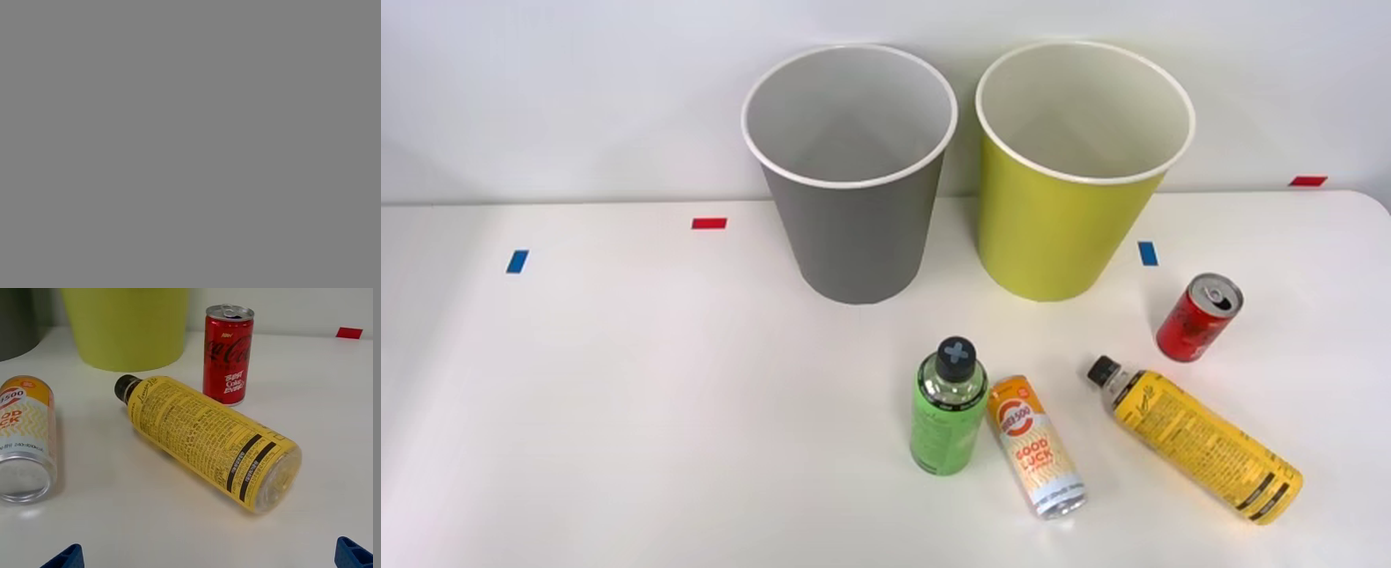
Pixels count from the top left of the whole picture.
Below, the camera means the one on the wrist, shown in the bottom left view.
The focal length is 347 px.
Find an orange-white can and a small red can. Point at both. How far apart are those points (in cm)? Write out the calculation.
Orange-white can: pixel (26, 437), depth ≈ 26.7 cm
Small red can: pixel (228, 355), depth ≈ 37.0 cm
Gap in the image plane ≈ 18.6 cm
Depth gap = 37.0 - 26.7 = 10.3 cm
Straight-line distance = √(gap in the image plane² + depth gap²) = √(18.6² + 10.3²) = 21.3 cm
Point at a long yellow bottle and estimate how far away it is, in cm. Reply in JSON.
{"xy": [207, 442], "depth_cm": 27.1}
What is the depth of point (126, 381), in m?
0.361
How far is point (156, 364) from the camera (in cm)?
48.5
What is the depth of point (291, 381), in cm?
47.6
